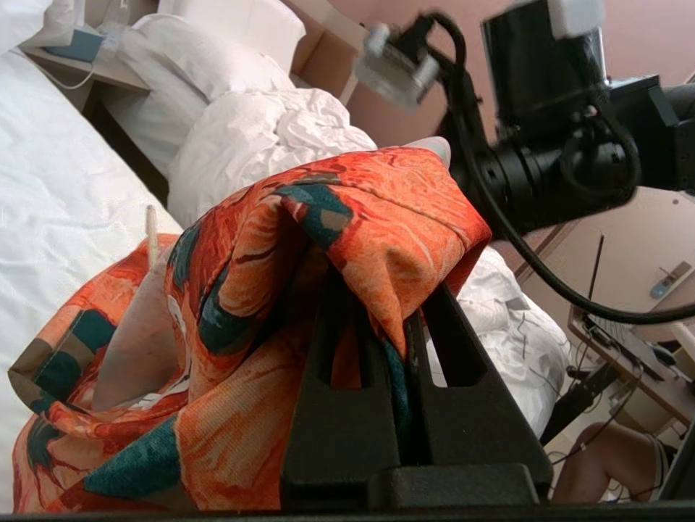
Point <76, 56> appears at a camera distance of 1.36 metres.
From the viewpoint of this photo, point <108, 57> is 1.55 metres away.
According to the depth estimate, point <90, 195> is 0.71 metres from the camera.
